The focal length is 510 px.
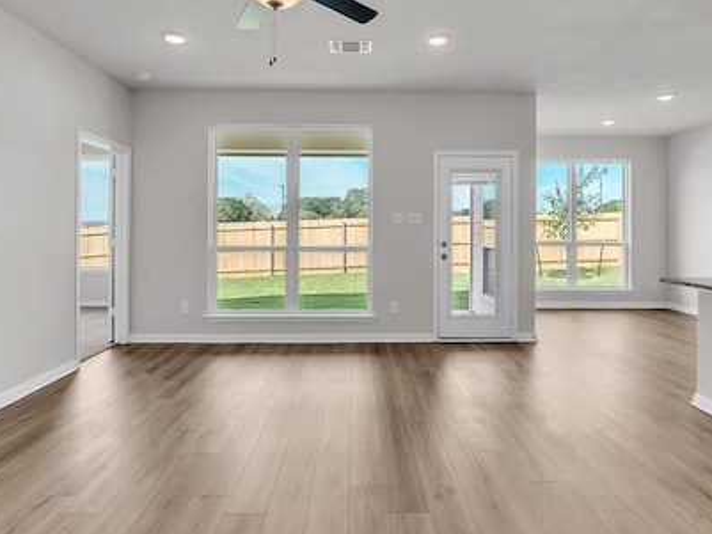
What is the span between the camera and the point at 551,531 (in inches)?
85.2

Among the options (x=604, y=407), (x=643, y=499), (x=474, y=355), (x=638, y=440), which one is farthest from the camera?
(x=474, y=355)

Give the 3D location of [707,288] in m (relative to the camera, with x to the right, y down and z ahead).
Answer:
(2.12, 0.12, 3.07)

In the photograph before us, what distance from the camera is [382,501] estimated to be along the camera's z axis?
2.41 m

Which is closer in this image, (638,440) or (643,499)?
(643,499)

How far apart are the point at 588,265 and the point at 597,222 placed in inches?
28.3

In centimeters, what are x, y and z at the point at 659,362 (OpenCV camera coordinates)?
(290, 90, 490)

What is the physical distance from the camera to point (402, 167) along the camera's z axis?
18.6 feet

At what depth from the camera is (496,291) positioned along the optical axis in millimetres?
5798

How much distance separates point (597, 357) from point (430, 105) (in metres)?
3.19

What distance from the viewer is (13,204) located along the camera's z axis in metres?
3.73

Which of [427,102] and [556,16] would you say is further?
[427,102]

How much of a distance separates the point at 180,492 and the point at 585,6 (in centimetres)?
385

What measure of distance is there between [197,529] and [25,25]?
149 inches

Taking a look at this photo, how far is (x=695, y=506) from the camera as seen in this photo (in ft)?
7.72

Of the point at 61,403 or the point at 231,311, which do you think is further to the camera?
the point at 231,311

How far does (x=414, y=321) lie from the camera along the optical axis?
5.76 meters

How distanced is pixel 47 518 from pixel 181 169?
402 centimetres

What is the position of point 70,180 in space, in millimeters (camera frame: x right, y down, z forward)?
(-2508, -774, 4435)

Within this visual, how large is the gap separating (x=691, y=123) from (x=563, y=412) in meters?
5.86

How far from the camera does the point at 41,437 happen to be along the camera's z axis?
314 cm

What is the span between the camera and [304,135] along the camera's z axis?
5.74 metres

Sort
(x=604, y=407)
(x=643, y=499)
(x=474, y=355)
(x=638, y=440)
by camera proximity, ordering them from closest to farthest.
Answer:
(x=643, y=499), (x=638, y=440), (x=604, y=407), (x=474, y=355)
